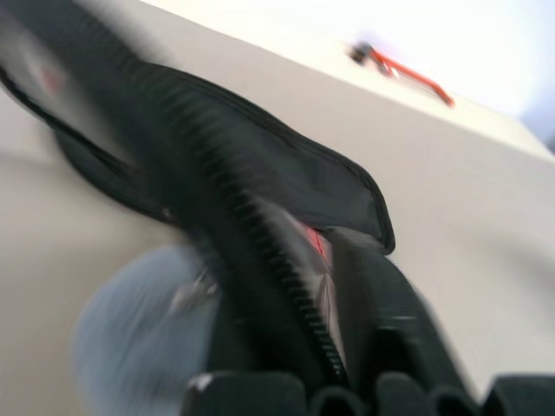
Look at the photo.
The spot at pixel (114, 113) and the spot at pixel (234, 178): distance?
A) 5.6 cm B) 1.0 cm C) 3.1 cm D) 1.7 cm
C)
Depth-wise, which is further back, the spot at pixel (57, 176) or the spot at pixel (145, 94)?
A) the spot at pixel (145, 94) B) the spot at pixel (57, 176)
B)
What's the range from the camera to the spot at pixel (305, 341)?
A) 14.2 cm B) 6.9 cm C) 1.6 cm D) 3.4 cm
B)
